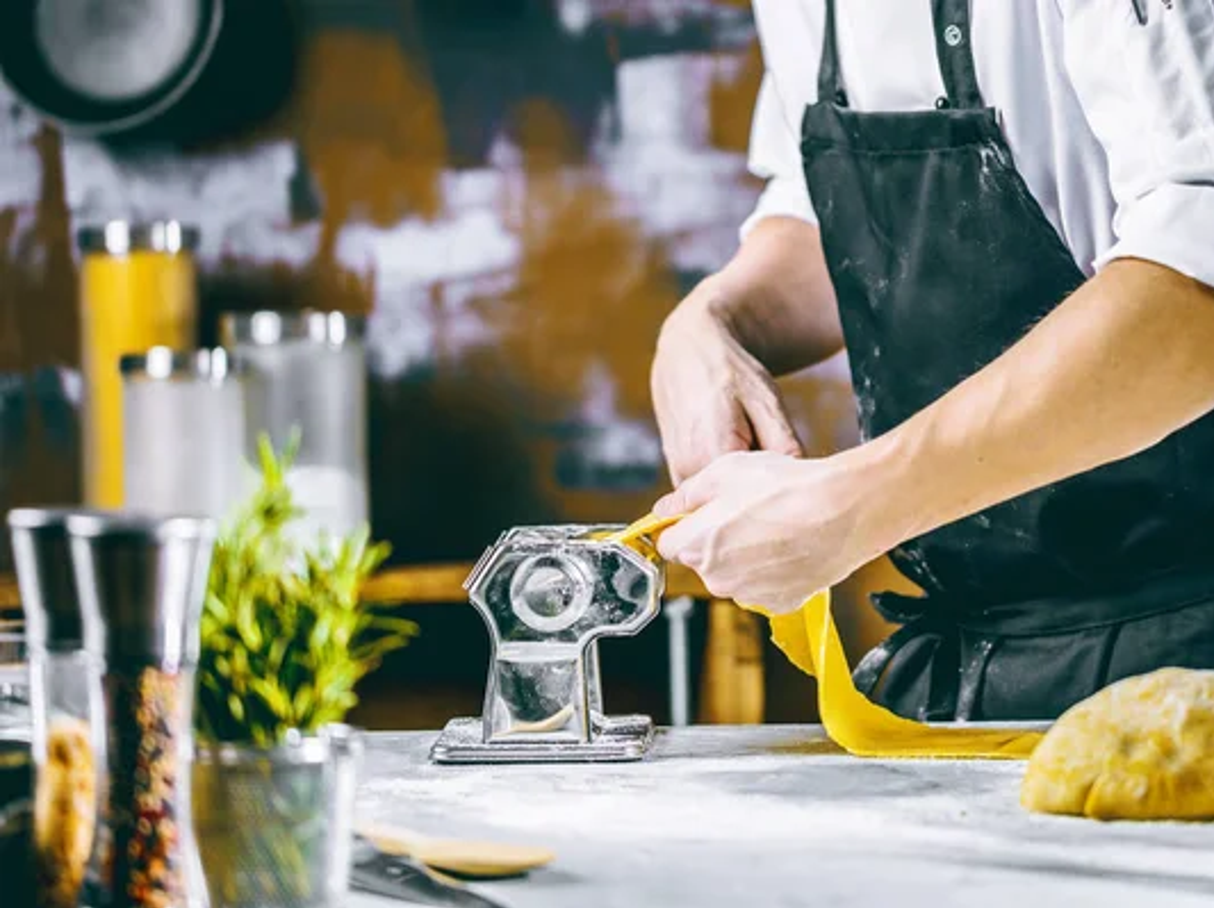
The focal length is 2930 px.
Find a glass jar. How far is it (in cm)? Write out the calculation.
Position in the image: (126, 326)
Endpoints: (89, 504), (149, 224)
Apparent size = sqrt((149 - 89)^2 + (504 - 224)^2) = 286 px
Real size ≈ 30.4 cm
Distance from the camera = focal length * real size / apparent size = 2930 * 30.4 / 286 = 311.4 cm
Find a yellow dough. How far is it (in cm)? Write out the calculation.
Position in the image: (846, 702)
Endpoints: (627, 529), (1023, 756)
Apparent size = sqrt((1023 - 627)^2 + (756 - 529)^2) = 456 px
Real size ≈ 32.9 cm
Distance from the camera = focal length * real size / apparent size = 2930 * 32.9 / 456 = 211.4 cm
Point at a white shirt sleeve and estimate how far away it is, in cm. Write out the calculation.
Position in the image: (775, 160)
Endpoints: (768, 73), (782, 215)
Apparent size = sqrt((782 - 768)^2 + (215 - 73)^2) = 143 px
Real size ≈ 13.3 cm
Distance from the camera = focal length * real size / apparent size = 2930 * 13.3 / 143 = 272.5 cm
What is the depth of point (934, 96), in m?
2.438
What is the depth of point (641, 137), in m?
3.449
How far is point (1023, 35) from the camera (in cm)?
234.5
